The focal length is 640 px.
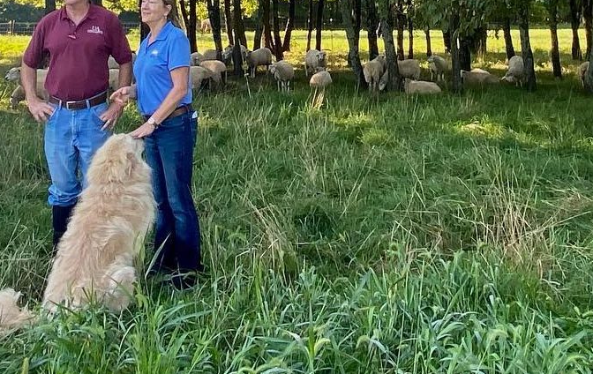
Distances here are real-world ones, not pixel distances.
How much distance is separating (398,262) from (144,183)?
5.90 ft

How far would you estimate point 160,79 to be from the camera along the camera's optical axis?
14.4 ft

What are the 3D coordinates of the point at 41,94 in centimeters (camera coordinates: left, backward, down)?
(538, -1388, -196)

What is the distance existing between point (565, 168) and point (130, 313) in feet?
17.6

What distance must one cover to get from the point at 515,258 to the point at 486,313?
74 cm

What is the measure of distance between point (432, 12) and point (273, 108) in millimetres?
4017

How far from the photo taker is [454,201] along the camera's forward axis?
5865 millimetres

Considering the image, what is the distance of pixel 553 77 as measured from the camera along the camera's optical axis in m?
18.4

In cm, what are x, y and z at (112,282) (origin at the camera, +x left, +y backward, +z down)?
(106, -381, 55)

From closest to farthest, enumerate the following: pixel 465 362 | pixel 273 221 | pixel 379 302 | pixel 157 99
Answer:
pixel 465 362 → pixel 379 302 → pixel 157 99 → pixel 273 221

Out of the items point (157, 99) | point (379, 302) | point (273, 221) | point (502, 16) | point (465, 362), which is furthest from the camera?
point (502, 16)

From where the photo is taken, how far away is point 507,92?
47.5ft

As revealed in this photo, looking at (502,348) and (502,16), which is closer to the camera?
(502,348)

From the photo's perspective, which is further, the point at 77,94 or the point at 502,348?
the point at 77,94

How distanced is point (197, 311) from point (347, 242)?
178cm

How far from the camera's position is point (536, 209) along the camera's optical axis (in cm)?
569

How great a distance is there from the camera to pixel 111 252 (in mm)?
3938

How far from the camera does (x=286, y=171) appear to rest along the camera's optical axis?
7.56m

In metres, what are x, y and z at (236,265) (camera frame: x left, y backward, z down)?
(0.42, -4.61, 0.55)

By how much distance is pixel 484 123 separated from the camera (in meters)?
10.2

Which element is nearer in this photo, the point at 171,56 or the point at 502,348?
the point at 502,348

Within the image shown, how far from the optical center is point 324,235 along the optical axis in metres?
5.61

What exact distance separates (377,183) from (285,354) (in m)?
4.09
